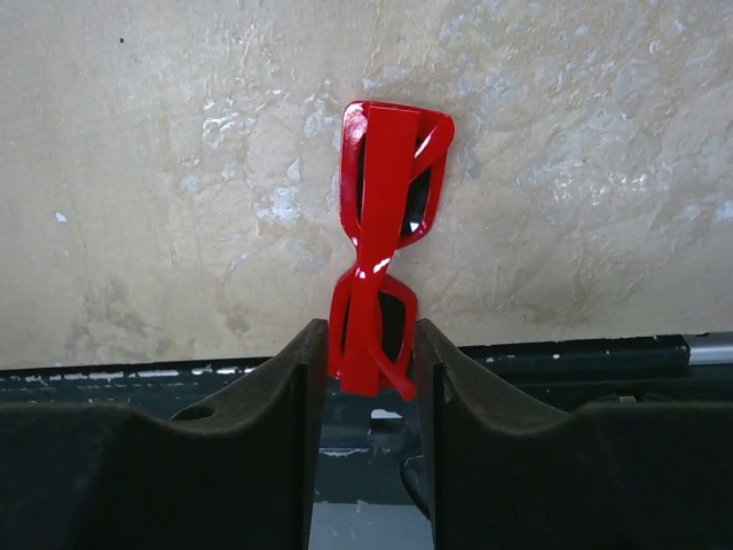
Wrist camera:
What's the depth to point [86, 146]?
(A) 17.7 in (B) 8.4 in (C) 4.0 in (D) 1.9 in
(B)
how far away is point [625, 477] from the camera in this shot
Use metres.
0.031 m
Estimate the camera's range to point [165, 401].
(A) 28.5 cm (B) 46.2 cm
(A)
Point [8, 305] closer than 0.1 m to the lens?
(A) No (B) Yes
(A)
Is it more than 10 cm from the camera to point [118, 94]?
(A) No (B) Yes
(B)
